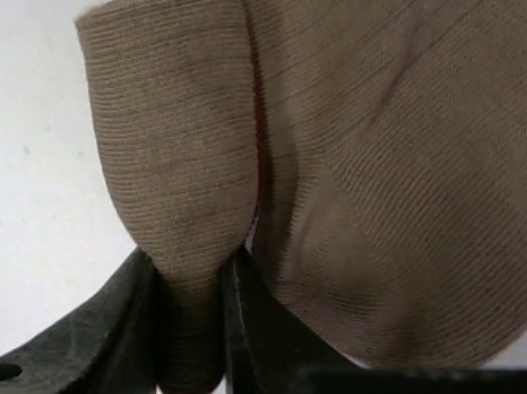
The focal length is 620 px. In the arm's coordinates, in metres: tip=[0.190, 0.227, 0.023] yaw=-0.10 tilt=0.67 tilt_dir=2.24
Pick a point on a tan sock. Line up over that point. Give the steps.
Tan sock: pixel (470, 59)
Spot straight below the gripper: (204, 245)
Offset right in the image ≈ 0.055 m
Offset up in the image ≈ 0.052 m
Image right, in the arm's axes = (cos(yaw), sin(yaw)) = (cos(-0.10), sin(-0.10)) = (0.995, -0.100)
Image up, in the arm's axes = (-sin(yaw), cos(yaw)) = (0.100, 0.995)
Move = offset right × image right + offset up × image up = 0.055 × (0.995, -0.100) + 0.052 × (0.100, 0.995) = (0.060, 0.046) m
Goal = tip + move = (0.190, 0.227) + (0.060, 0.046) = (0.250, 0.273) m
Length of the move = √(0.060² + 0.046²) = 0.076 m
Lined up before moving (within 0.02 m)? 0.076 ≥ 0.02, so no
